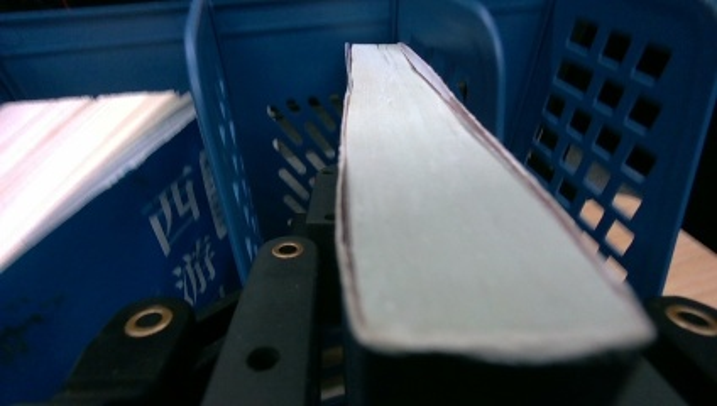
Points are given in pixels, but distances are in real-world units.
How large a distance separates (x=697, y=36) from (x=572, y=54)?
5.4 centimetres

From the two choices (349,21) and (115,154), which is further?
(349,21)

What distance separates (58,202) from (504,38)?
0.198 metres

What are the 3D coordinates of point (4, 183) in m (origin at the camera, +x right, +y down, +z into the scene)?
(-0.093, -0.005, 0.095)

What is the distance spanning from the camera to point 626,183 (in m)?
0.162

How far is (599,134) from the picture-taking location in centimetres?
17.2

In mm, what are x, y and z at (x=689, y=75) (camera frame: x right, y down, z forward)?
(118, -46, 130)

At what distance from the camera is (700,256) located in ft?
1.271

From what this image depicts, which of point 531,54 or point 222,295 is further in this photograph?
point 531,54

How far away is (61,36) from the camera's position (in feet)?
0.459

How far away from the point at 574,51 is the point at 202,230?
0.188 metres

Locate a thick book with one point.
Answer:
(440, 210)

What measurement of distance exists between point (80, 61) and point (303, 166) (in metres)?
0.107

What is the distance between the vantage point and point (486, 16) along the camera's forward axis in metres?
0.104

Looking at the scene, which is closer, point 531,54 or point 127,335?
point 127,335

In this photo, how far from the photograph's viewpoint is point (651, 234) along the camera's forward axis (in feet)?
0.507

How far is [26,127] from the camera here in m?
0.118

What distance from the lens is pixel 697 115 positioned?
13.0 centimetres
